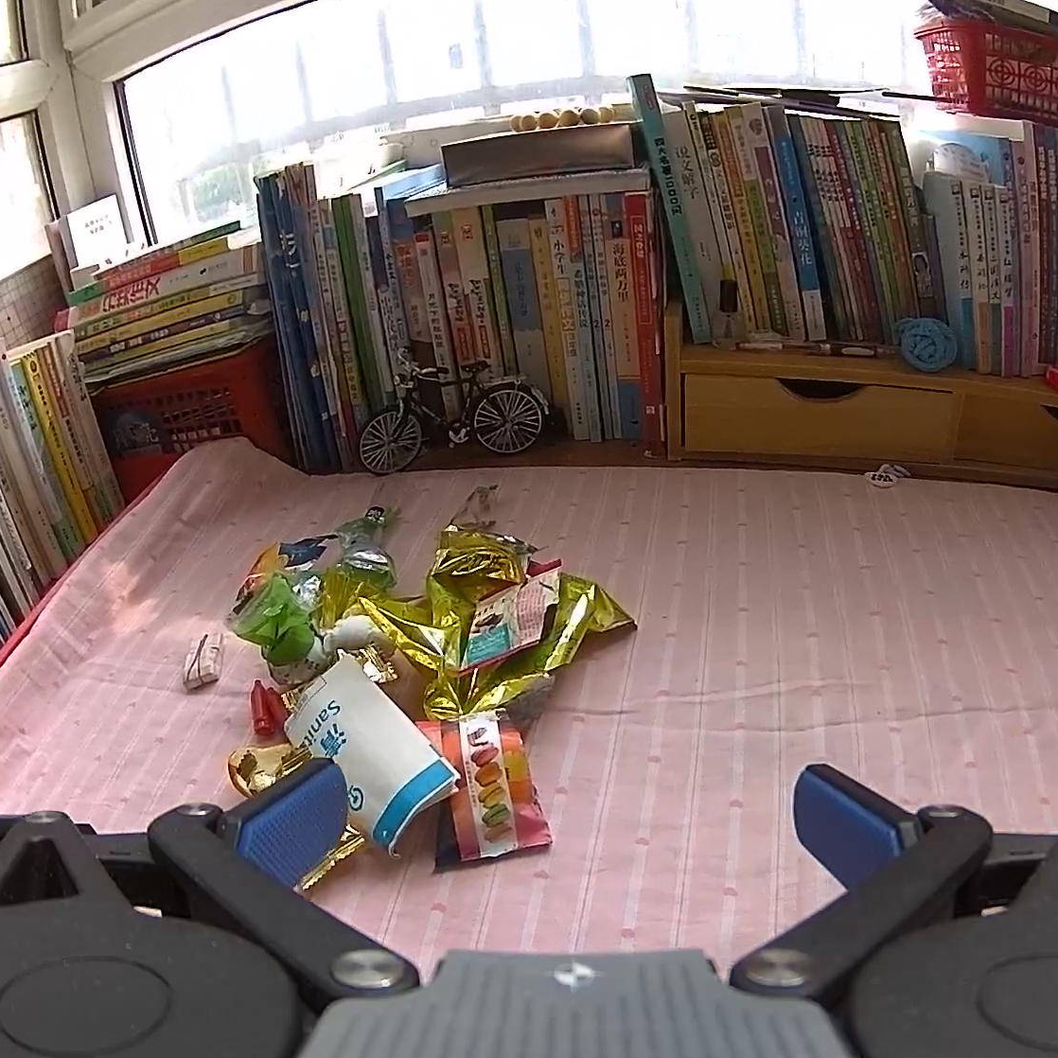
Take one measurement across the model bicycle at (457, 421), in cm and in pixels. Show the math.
True span ≈ 14.2 cm
Edge pixels: (384, 410), (540, 434)
Apparent span = √((540 − 384)² + (434 − 410)²) = 158 px
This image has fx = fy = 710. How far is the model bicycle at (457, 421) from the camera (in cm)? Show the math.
Depth = focal length × true span ÷ apparent span = 710 × 14.2 ÷ 158 = 63.8 cm
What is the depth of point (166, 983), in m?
0.048
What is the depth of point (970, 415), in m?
0.528
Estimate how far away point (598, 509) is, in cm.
54.9
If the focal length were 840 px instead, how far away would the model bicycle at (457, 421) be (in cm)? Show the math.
Depth = focal length × true span ÷ apparent span = 840 × 14.2 ÷ 158 = 75.5 cm
